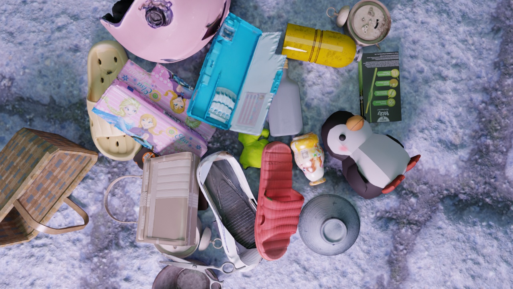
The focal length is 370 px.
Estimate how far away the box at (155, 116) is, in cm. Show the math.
Endpoints: (108, 86), (206, 151)
Actual size ≈ 23.6 cm
Size in the image = √((206 - 108)² + (151 - 86)²) = 118 px
Distance = focal length · actual size / size in the image = 370 · 23.6 / 118 = 74.0 cm
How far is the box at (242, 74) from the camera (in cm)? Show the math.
Endpoints: (258, 28), (220, 128)
Actual size ≈ 22.0 cm
Size in the image = √((258 - 220)² + (128 - 28)²) = 107 px
Distance = focal length · actual size / size in the image = 370 · 22.0 / 107 = 76.1 cm
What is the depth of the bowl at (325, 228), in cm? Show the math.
Endpoints: (298, 225), (360, 225)
Actual size ≈ 13.3 cm
Size in the image = 360 - 298 = 62 px
Distance = focal length · actual size / size in the image = 370 · 13.3 / 62 = 79.4 cm
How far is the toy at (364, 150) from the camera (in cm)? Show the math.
Endpoints: (321, 126), (402, 180)
Actual size ≈ 20.1 cm
Size in the image = √((402 - 321)² + (180 - 126)²) = 97 px
Distance = focal length · actual size / size in the image = 370 · 20.1 / 97 = 76.7 cm
